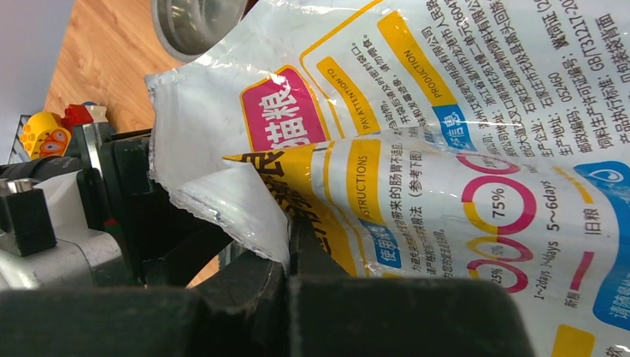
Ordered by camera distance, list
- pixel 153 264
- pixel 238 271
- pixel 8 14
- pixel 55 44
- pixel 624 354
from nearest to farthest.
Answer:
pixel 238 271 < pixel 624 354 < pixel 153 264 < pixel 8 14 < pixel 55 44

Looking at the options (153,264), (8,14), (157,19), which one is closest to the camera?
(153,264)

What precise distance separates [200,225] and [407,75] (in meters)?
0.119

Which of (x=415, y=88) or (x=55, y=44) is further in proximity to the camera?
(x=55, y=44)

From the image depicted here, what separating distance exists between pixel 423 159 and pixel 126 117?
1.543ft

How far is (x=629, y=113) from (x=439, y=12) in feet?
0.215

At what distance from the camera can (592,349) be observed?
118 millimetres

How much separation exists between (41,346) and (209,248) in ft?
0.509

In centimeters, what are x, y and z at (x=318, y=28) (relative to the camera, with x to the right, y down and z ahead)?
(0.1, -5.8, 14.3)

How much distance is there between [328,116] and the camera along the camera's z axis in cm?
14.3

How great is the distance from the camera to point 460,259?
11.9cm

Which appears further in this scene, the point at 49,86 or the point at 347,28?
the point at 49,86

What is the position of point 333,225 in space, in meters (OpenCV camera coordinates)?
(0.007, 0.017, 0.132)

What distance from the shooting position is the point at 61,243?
0.097m

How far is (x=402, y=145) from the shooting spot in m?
0.118

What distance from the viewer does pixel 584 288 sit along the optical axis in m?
0.109

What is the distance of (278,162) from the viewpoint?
12.6cm

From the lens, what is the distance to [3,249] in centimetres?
9.3

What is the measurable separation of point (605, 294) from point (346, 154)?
86mm

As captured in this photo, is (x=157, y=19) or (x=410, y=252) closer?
(x=410, y=252)

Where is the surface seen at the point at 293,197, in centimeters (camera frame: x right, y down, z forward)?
(-0.8, 0.7, 13.1)

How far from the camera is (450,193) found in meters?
0.106

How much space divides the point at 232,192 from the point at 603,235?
10.3 cm
